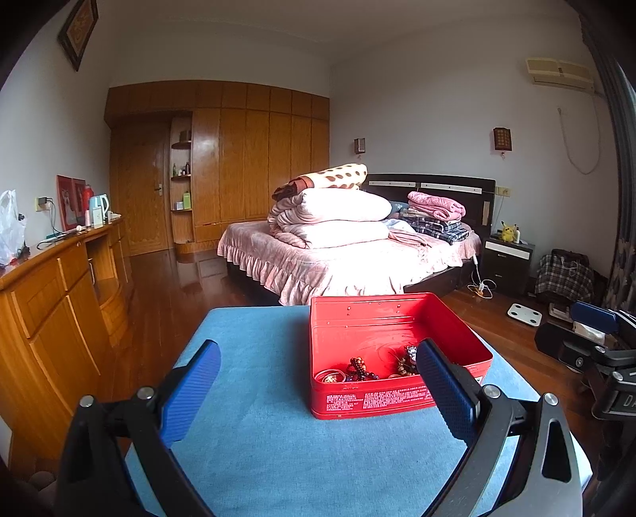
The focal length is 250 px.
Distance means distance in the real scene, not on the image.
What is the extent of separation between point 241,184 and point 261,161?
468 mm

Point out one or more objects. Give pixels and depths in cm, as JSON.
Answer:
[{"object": "red metal tin", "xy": [370, 402], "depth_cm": 25.7}, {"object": "blue cloth-covered table", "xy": [258, 438], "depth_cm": 23.4}]

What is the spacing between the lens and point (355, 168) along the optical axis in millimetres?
1396

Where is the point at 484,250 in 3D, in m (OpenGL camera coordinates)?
(1.543, 0.192, -1.880)

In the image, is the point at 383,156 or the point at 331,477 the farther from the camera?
the point at 383,156

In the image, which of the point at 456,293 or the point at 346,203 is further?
the point at 456,293

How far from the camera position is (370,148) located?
3.203 meters

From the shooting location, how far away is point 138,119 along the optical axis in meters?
2.273

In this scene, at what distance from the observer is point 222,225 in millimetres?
3291

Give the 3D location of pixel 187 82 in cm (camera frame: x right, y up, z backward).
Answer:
(-184.4, 267.7, -229.9)

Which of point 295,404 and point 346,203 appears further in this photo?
point 346,203

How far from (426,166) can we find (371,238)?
1814 millimetres

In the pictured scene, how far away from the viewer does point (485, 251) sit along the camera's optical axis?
6.131 ft

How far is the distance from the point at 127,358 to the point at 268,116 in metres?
3.611

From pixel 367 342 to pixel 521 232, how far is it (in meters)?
2.429

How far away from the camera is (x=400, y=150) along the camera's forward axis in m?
2.803

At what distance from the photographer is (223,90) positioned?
8.656 feet

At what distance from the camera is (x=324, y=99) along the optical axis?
3.556m
